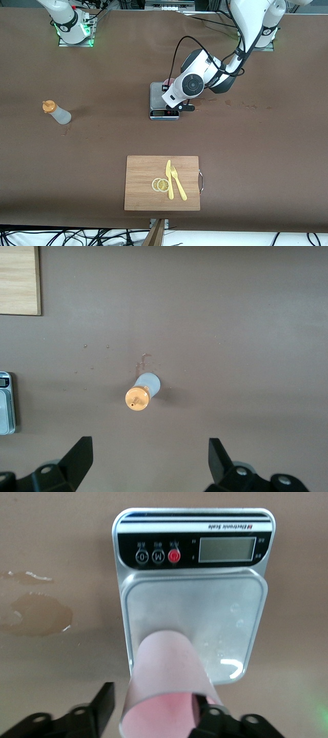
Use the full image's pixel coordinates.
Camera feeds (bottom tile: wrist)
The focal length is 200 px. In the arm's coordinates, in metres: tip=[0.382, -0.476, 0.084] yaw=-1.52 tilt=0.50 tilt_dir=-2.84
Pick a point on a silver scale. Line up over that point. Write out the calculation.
Silver scale: pixel (153, 600)
Spot straight below the gripper: (146, 629)
Error right in the picture ≈ 0.009 m
Error up in the picture ≈ 0.054 m
Picture right, in the arm's axes = (cos(yaw), sin(yaw)) = (cos(-1.52), sin(-1.52)) = (0.051, -0.999)
Picture up, in the arm's axes = (-sin(yaw), cos(yaw)) = (0.999, 0.051)
Move = error right × picture right + error up × picture up = 0.009 × (0.051, -0.999) + 0.054 × (0.999, 0.051) = (0.054, -0.006) m
Target = tip + move = (0.382, -0.476) + (0.054, -0.006) = (0.436, -0.482) m
Distance to move = √(0.054² + (-0.006)²) = 0.054 m
Lined up before the move (within 0.02 m)? 0.054 ≥ 0.02, so no
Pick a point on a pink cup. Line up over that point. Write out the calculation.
Pink cup: pixel (167, 687)
Spot straight below the gripper: (146, 629)
Error right in the picture ≈ 0.009 m
Error up in the picture ≈ 0.033 m (measured in the arm's xy plane; from this camera angle, the point appears below the landing spot)
Picture right, in the arm's axes = (cos(yaw), sin(yaw)) = (cos(-1.52), sin(-1.52)) = (0.051, -0.999)
Picture up, in the arm's axes = (-sin(yaw), cos(yaw)) = (0.999, 0.051)
Move = error right × picture right + error up × picture up = 0.009 × (0.051, -0.999) + 0.033 × (0.999, 0.051) = (0.033, -0.007) m
Target = tip + move = (0.382, -0.476) + (0.033, -0.007) = (0.415, -0.483) m
Distance to move = √(0.033² + (-0.007)²) = 0.034 m
Lined up before the move (within 0.02 m)? 0.034 ≥ 0.02, so no
